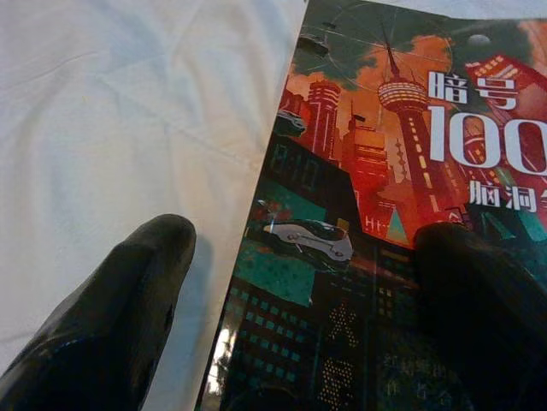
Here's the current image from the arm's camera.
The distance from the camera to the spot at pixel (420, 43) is 14.9 cm.
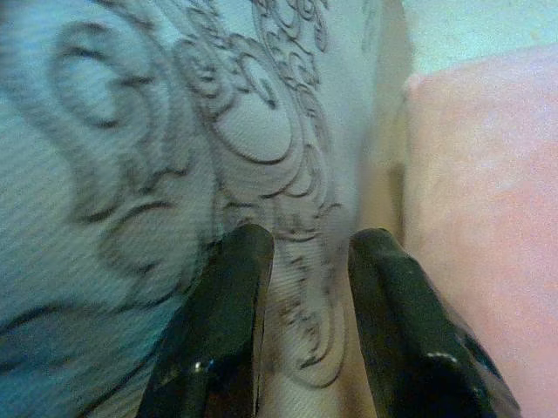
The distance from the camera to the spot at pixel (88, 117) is 6.7 cm.
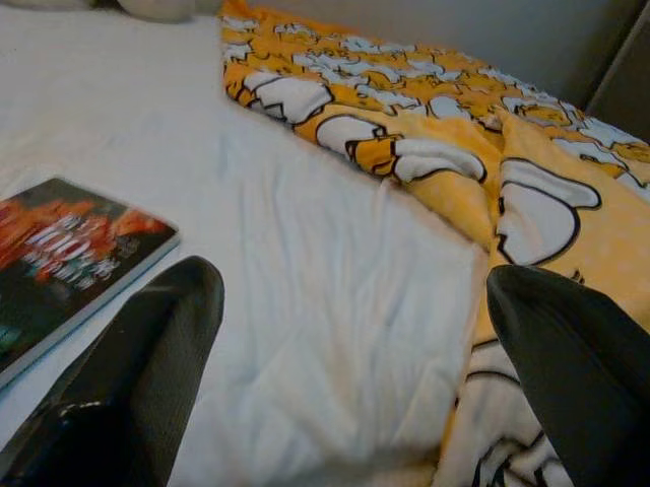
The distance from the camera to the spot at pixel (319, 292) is 34.3 cm.
